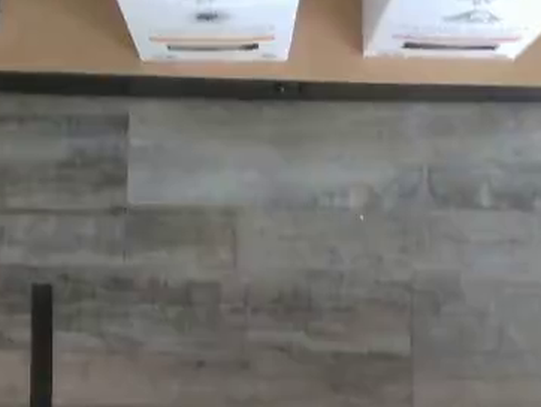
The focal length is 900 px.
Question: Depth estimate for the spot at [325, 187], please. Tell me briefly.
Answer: 793 mm or so.

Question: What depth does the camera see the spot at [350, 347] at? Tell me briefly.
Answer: 774 mm or so.

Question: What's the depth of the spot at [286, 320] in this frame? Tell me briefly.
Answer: That's 776 mm.

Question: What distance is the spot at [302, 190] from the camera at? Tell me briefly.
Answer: Looks like 792 mm.

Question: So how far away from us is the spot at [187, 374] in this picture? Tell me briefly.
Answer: The depth is 768 mm.

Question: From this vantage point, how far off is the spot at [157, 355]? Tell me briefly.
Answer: Around 770 mm.

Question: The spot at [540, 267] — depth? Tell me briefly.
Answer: The spot at [540, 267] sits about 788 mm away.

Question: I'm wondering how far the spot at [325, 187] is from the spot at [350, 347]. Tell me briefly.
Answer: Close to 140 mm.

